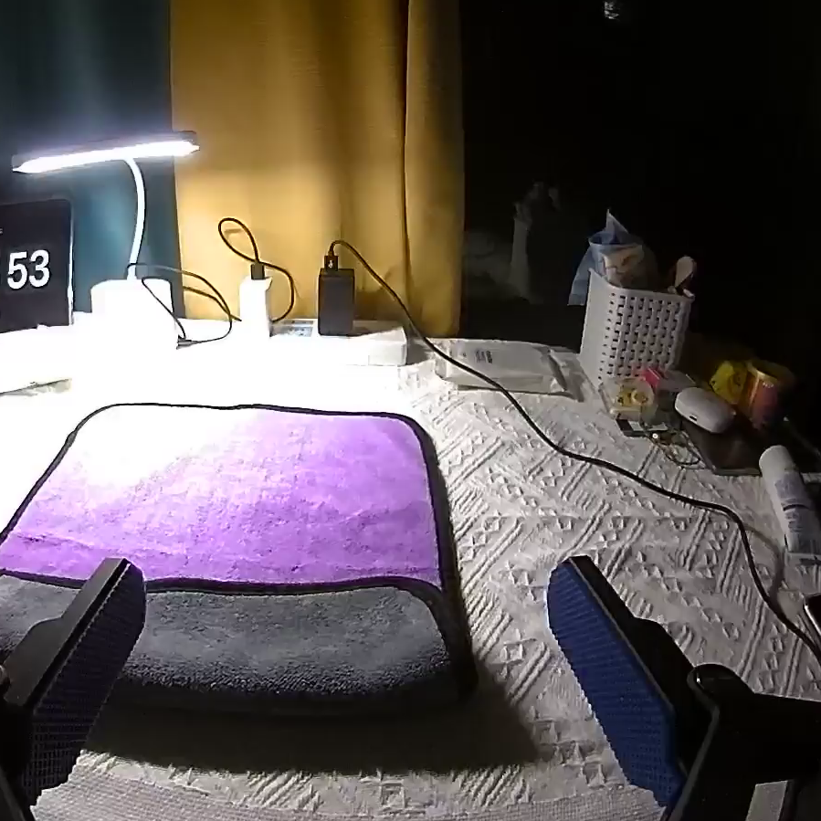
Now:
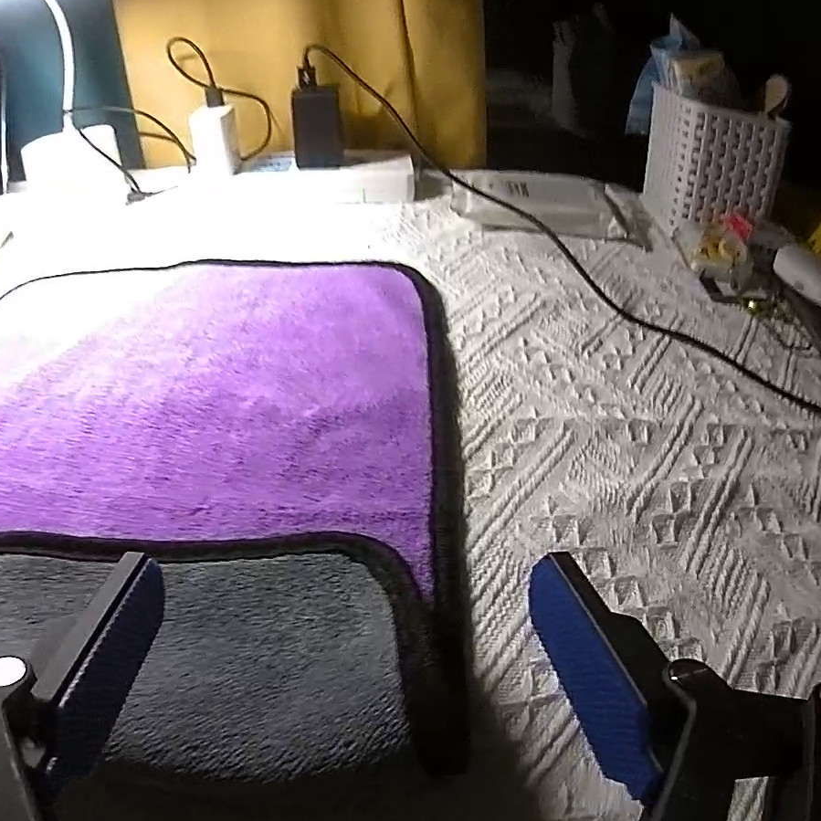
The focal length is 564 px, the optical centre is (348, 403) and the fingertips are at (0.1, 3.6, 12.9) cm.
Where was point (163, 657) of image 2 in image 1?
[295, 642]
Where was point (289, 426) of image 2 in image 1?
[345, 521]
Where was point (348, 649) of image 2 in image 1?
[406, 631]
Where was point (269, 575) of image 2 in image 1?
[351, 599]
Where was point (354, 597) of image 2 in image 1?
[404, 608]
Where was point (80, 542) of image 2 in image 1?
[224, 585]
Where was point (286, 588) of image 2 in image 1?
[362, 605]
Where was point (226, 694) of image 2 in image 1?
[339, 658]
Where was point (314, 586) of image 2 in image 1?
[379, 603]
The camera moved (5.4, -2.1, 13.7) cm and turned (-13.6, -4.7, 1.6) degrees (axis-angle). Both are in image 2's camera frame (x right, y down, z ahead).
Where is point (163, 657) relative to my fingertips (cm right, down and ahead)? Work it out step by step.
In image 1: (295, 642)
Lens distortion: too large to triangulate
Depth by eye ≈ 14.8 cm
Right of the camera ≈ -5.5 cm
Down from the camera ≈ 7.5 cm
From the fingertips = (right, down, depth) − fingertips = (-5.5, 7.5, 14.8) − (0.1, 3.6, 12.9) = (-5.6, 3.9, 1.9) cm
Between the fingers? no
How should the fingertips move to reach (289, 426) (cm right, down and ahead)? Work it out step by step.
In image 1: (345, 521)
Lens distortion: small
Without the rotation = (345, 521) rotated by (13.6, 4.7, -1.6) degrees = (393, 385)
Disparity in x = 393 − 289 = 104 px
Pixels from centre = 393 − 348 = 45 px
Depth = (focal length × move right − pixels from centre × move ahead) ÷ disparity = (564 × 5.4 − 45 × 13.7) ÷ 104 = (3045.6 − 616.5) ÷ 104 = 2429.1 ÷ 104 = 23.4 cm
Right of the camera = (x − centre x) × depth ÷ focal length = (289 − 348) × 23.4 ÷ 564 = -2.4 cm
Down from the camera = (y − centre y) × depth ÷ focal length = (426 − 403) × 23.4 ÷ 564 = 1.0 cm
From the fingertips = (right, down, depth) − fingertips = (-2.4, 1.0, 23.4) − (0.1, 3.6, 12.9) = (-2.5, -2.6, 10.5) cm
Between the fingers? no
